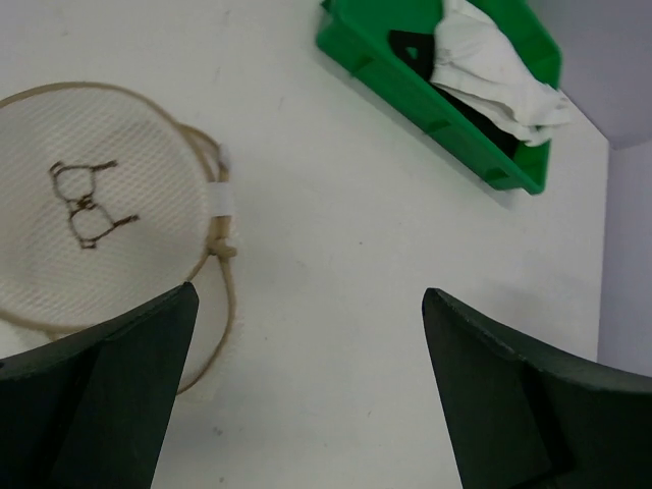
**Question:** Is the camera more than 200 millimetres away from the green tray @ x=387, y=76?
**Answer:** yes

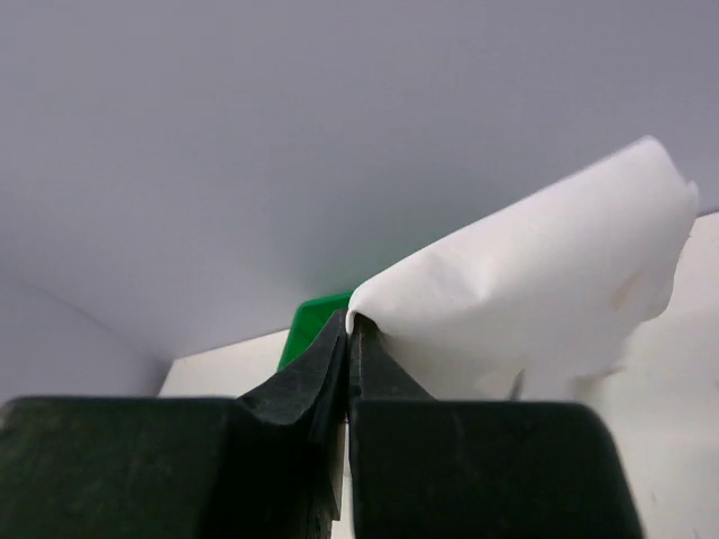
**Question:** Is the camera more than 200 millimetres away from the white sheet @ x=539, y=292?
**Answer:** no

